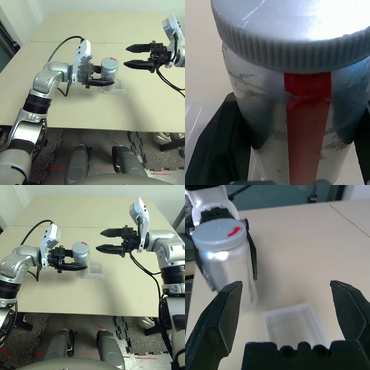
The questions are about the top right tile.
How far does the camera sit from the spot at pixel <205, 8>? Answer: Approximately 0.477 m
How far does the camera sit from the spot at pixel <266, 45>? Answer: Approximately 0.059 m
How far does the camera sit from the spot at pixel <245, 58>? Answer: Approximately 0.065 m
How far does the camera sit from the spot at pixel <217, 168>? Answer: Approximately 0.080 m
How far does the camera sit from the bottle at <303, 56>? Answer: Approximately 0.058 m
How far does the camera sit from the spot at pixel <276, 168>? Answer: Approximately 0.108 m
